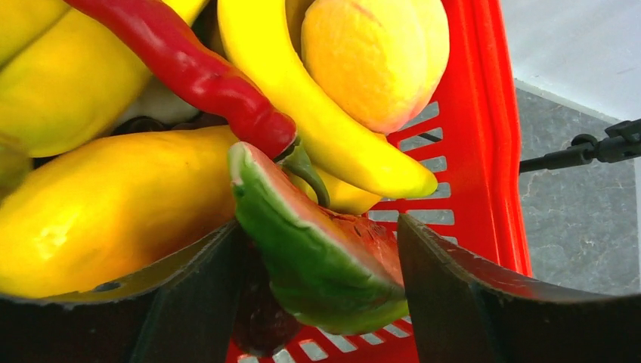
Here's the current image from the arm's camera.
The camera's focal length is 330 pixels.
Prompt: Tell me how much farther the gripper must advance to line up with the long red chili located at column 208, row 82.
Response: Roughly 1.0 in

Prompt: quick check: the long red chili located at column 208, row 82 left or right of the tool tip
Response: Left

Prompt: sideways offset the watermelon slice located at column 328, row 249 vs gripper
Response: Right by 0.1 in

